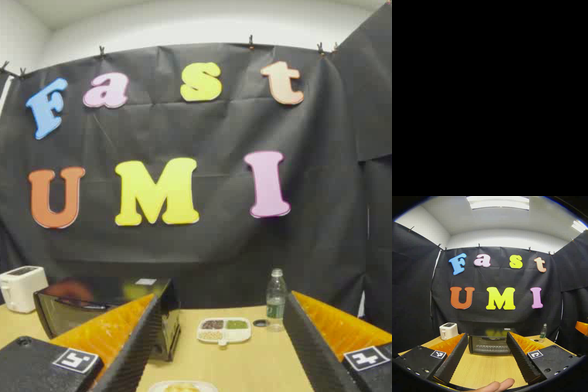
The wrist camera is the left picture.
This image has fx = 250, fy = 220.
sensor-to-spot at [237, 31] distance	114.6 cm
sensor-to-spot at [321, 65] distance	98.1 cm
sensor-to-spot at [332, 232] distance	91.5 cm
